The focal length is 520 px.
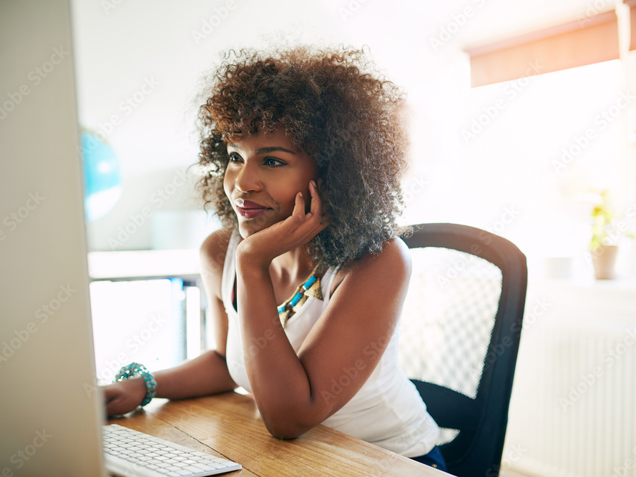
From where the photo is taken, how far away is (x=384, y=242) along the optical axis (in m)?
1.05

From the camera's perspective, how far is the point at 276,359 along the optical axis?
84 centimetres

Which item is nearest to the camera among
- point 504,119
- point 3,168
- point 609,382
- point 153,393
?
point 3,168

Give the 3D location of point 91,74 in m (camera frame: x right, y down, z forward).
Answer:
(-0.94, -0.68, 2.12)

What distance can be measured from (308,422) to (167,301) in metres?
1.51

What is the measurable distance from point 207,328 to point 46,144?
1.94 m

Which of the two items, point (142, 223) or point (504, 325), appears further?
point (142, 223)

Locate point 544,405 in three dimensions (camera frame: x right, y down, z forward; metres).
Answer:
(0.92, 0.68, 2.13)

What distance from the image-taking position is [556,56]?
2.52 meters

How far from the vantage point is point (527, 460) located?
86.2 inches

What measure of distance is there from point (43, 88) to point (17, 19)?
0.18 ft

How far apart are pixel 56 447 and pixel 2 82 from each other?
0.29 m

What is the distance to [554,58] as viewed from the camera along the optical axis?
99.6 inches

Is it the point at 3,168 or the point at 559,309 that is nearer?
the point at 3,168

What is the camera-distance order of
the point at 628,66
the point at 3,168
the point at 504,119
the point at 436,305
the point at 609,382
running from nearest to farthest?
the point at 3,168 → the point at 436,305 → the point at 609,382 → the point at 628,66 → the point at 504,119

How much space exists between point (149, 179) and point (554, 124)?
6.48 ft

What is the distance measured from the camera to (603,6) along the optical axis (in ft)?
7.68

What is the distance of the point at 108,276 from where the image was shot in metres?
2.05

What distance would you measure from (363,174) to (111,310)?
144cm

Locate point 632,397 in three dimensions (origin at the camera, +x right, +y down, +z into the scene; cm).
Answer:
(112, 57, 188)

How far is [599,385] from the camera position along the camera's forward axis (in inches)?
77.1

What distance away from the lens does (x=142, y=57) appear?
2206 millimetres
